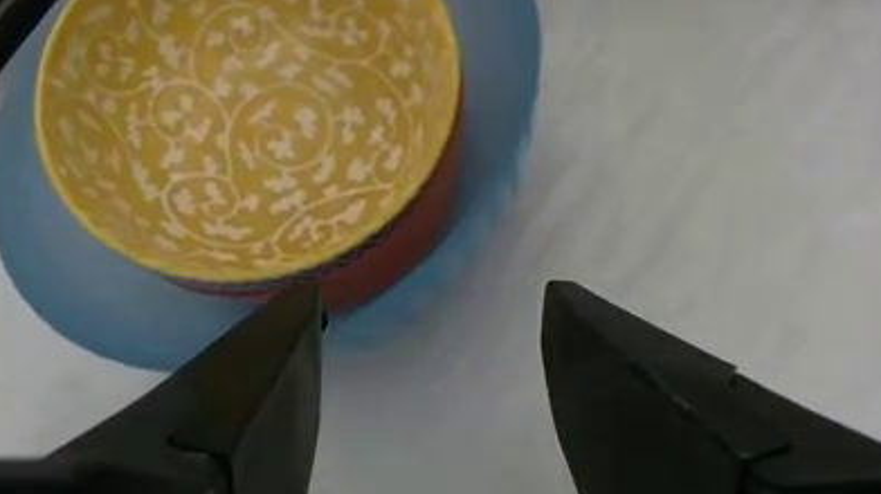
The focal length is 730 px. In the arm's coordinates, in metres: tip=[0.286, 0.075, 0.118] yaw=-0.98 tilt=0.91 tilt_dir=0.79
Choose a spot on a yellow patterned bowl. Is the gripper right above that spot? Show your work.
Yellow patterned bowl: pixel (246, 86)
Going straight down, the gripper lands at: (524, 469)
Offset right in the image ≈ -0.065 m
Offset up in the image ≈ 0.098 m
Image right, in the arm's axes = (cos(yaw), sin(yaw)) = (cos(-0.98), sin(-0.98)) = (0.557, -0.830)
Image up, in the arm's axes = (-sin(yaw), cos(yaw)) = (0.830, 0.557)
Move = offset right × image right + offset up × image up = -0.065 × (0.557, -0.830) + 0.098 × (0.830, 0.557) = (0.045, 0.109) m
New position = tip + move = (0.286, 0.075) + (0.045, 0.109) = (0.331, 0.184) m
Distance to move = √(0.045² + 0.109²) = 0.118 m
Lined up (within 0.02 m)? 0.118 ≥ 0.02, so no
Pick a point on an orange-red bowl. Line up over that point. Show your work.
Orange-red bowl: pixel (416, 239)
Going straight down, the gripper lands at: (524, 469)
Offset right in the image ≈ -0.016 m
Offset up in the image ≈ 0.044 m
Image right, in the arm's axes = (cos(yaw), sin(yaw)) = (cos(-0.98), sin(-0.98)) = (0.557, -0.830)
Image up, in the arm's axes = (-sin(yaw), cos(yaw)) = (0.830, 0.557)
Move = offset right × image right + offset up × image up = -0.016 × (0.557, -0.830) + 0.044 × (0.830, 0.557) = (0.028, 0.038) m
New position = tip + move = (0.286, 0.075) + (0.028, 0.038) = (0.314, 0.113) m
Distance to move = √(0.028² + 0.038²) = 0.047 m
Lined up before moving (within 0.02 m)? 0.047 ≥ 0.02, so no
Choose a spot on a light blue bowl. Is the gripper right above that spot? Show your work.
Light blue bowl: pixel (500, 30)
Going straight down, the gripper lands at: (524, 469)
Offset right in the image ≈ 0.011 m (measured parallel to the ground, though from here the point appears left of the landing spot)
Offset up in the image ≈ 0.105 m
Image right, in the arm's axes = (cos(yaw), sin(yaw)) = (cos(-0.98), sin(-0.98)) = (0.557, -0.830)
Image up, in the arm's axes = (-sin(yaw), cos(yaw)) = (0.830, 0.557)
Move = offset right × image right + offset up × image up = 0.011 × (0.557, -0.830) + 0.105 × (0.830, 0.557) = (0.093, 0.049) m
New position = tip + move = (0.286, 0.075) + (0.093, 0.049) = (0.379, 0.124) m
Distance to move = √(0.093² + 0.049²) = 0.105 m
Lined up (within 0.02 m)? 0.105 ≥ 0.02, so no
